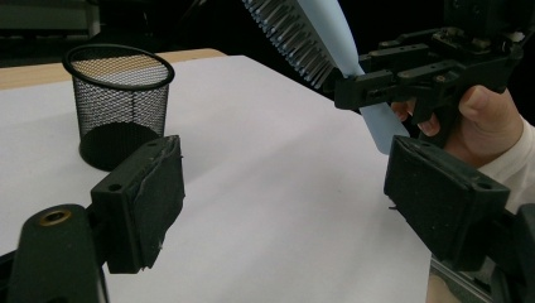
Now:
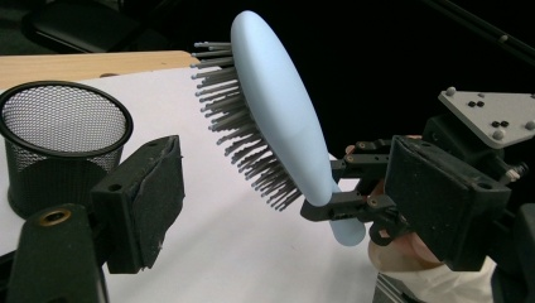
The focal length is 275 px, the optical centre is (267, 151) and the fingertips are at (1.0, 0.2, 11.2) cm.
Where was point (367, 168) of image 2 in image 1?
[394, 62]
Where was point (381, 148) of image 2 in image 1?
[404, 41]
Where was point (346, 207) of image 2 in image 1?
[378, 84]
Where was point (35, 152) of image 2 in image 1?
[95, 84]
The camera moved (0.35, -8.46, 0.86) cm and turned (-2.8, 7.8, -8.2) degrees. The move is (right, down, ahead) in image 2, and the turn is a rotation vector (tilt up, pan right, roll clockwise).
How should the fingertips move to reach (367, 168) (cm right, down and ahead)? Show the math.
In image 1: (394, 62)
Lens distortion: small
With the camera's turn undone = (394, 62) rotated by (2.8, -7.8, 8.2) degrees = (364, 68)
Parallax in y = 68 − 168 = -100 px
Pixels from centre = 68 − 151 = -83 px
Depth = (focal length × move down − pixels from centre × move ahead) / parallax = (275 × (-8.46) − (-83) × 0.86) / (-100) = (-2326.5 − (-71.38)) / (-100) = -2255.12 / (-100) = 22.6 cm
Right of the camera = (x − centre x) × depth / focal length = (367 − 267) × 22.6 / 275 = 8.2 cm
Down from the camera = (y − centre y) × depth / focal length = (168 − 151) × 22.6 / 275 = 1.4 cm
From the fingertips = (right, down, depth) − fingertips = (8.2, 1.4, 22.6) − (1.0, 0.2, 11.2) = (7.2, 1.2, 11.4) cm
Between the fingers? no
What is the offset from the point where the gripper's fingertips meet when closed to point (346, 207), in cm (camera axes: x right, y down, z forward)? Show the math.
In image 1: (378, 84)
Lens distortion: small
With the camera's turn undone = (378, 84) rotated by (2.8, -7.8, 8.2) degrees = (346, 86)
Parallax in y = 86 − 207 = -121 px
Pixels from centre = 86 − 151 = -65 px
Depth = (focal length × move down − pixels from centre × move ahead) / parallax = (275 × (-8.46) − (-65) × 0.86) / (-121) = (-2326.5 − (-55.9)) / (-121) = -2270.6 / (-121) = 18.8 cm
Right of the camera = (x − centre x) × depth / focal length = (346 − 267) × 18.8 / 275 = 5.4 cm
Down from the camera = (y − centre y) × depth / focal length = (207 − 151) × 18.8 / 275 = 3.8 cm
From the fingertips = (right, down, depth) − fingertips = (5.4, 3.8, 18.8) − (1.0, 0.2, 11.2) = (4.4, 3.6, 7.6) cm
Between the fingers? no
